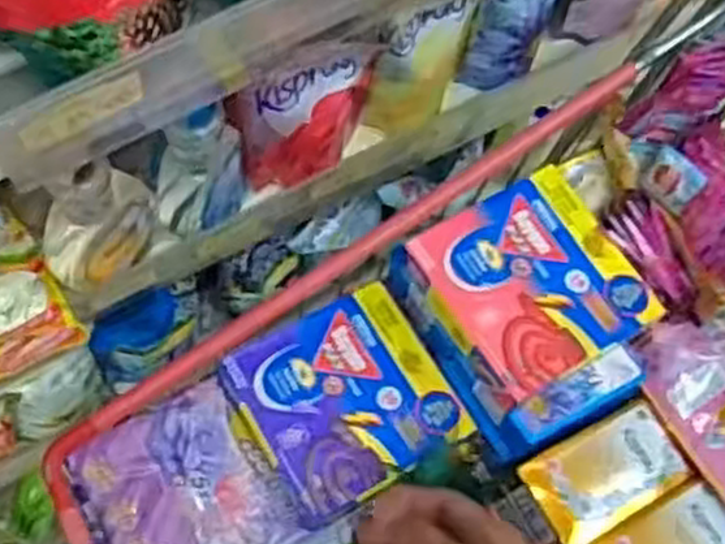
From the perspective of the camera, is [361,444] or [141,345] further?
[141,345]

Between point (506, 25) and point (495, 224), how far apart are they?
168mm

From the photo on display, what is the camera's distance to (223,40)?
1.766 ft

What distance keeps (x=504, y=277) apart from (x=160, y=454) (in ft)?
0.89

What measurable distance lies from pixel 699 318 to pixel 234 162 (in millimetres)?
360

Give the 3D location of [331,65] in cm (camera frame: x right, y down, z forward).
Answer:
(-2.2, -14.6, 70.0)

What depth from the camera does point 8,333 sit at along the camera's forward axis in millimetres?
721

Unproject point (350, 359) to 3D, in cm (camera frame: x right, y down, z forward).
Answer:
(-0.9, 6.4, 72.7)

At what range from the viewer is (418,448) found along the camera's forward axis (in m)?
0.68

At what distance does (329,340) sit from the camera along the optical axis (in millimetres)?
732

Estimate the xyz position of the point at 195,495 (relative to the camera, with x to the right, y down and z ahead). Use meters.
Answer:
(-0.115, 0.154, 0.686)

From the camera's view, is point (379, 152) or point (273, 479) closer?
point (273, 479)

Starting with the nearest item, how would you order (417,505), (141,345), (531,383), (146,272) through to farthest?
(417,505) < (531,383) < (146,272) < (141,345)

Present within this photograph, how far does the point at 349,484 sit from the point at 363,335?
113 mm

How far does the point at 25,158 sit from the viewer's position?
508 millimetres

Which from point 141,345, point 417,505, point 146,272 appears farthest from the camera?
point 141,345

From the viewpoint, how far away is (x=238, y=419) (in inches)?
27.91

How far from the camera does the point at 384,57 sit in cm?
72.2

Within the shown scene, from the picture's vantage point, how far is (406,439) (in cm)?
69.9

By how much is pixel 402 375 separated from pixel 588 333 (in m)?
0.14

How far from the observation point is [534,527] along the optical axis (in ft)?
2.18

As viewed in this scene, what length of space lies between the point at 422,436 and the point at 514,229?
16.2 cm

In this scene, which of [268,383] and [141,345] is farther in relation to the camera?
[141,345]
